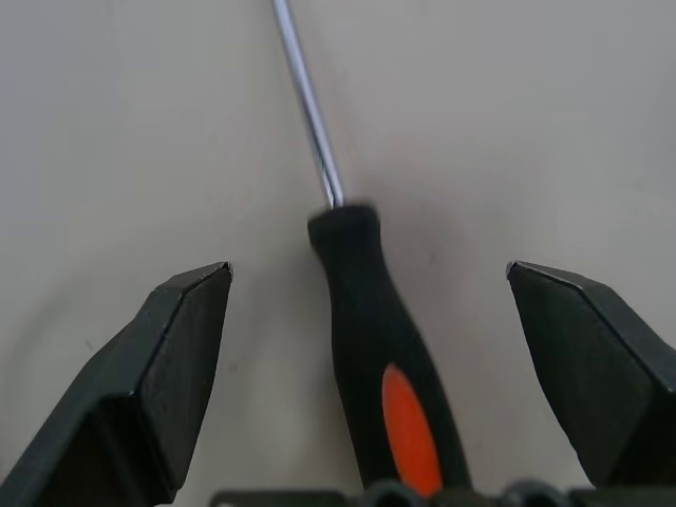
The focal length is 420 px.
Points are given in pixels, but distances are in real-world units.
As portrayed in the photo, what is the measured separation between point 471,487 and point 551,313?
0.147 ft

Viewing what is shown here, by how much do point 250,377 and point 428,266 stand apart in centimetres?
5.7

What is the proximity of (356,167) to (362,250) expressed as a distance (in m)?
0.030

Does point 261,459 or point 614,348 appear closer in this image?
point 614,348

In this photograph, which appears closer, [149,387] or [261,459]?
[149,387]

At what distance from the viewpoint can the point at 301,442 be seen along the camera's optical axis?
0.351 ft

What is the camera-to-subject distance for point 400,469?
3.40 inches

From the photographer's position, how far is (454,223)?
4.85 inches

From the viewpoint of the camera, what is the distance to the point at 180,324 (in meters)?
0.070

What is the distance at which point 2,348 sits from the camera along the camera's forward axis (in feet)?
0.361

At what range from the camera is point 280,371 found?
0.111 m

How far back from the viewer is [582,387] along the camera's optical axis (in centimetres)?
7.2

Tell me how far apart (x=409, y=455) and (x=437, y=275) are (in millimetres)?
48

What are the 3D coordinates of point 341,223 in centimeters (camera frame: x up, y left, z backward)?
(0.9, -0.1, -11.2)

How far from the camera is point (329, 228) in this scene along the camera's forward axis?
0.369ft

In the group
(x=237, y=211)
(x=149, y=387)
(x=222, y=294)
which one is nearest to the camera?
(x=149, y=387)

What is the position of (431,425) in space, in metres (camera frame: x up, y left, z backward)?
(-0.039, -0.021, -0.096)

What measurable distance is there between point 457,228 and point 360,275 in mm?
35

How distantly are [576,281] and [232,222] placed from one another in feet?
0.286

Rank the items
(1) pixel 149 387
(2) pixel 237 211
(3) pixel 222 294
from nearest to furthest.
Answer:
1. (1) pixel 149 387
2. (3) pixel 222 294
3. (2) pixel 237 211

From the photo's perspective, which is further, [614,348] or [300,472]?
[300,472]

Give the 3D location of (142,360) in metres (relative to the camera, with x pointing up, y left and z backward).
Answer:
(-0.015, 0.029, -0.061)

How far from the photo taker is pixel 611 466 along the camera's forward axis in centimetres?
6.6
